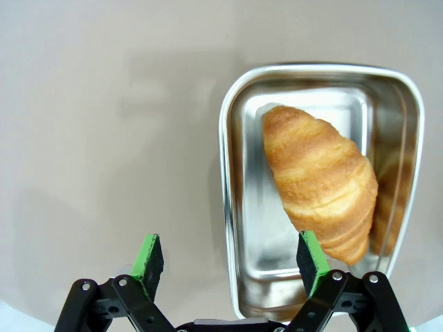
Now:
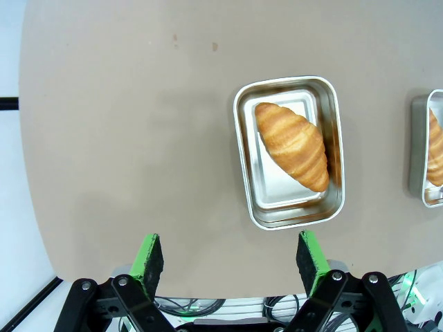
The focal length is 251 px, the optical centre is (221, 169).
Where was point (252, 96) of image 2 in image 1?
[260, 89]
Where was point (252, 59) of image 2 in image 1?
[266, 20]
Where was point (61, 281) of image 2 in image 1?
hidden
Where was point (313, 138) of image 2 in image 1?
[367, 191]
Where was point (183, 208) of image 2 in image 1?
[131, 262]
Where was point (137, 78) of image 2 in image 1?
[59, 47]
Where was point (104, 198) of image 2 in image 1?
[26, 228]
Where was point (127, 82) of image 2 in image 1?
[45, 55]
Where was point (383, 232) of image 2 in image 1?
[406, 294]
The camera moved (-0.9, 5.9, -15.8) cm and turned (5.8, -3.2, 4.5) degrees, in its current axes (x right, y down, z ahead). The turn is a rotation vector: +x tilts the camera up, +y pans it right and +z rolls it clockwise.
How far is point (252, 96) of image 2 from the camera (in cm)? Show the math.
Same point in image 1: (260, 89)
Lens distortion: small
With the camera's turn undone = (260, 89) rotated by (-5.8, 3.2, -4.5) degrees = (268, 112)
Disparity in x = 268 - 252 = 16 px
Pixels from centre = 268 - 221 = 47 px
Depth = (focal length * move right - pixels from centre * move ahead) / disparity = (251 * (-0.9) - 47 * (-15.8)) / 16 = (-225.9 - (-742.6)) / 16 = 516.7 / 16 = 32.3 cm
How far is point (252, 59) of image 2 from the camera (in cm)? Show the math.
Same point in image 1: (266, 20)
Lens distortion: too large to triangulate
Depth ≈ 32.0 cm
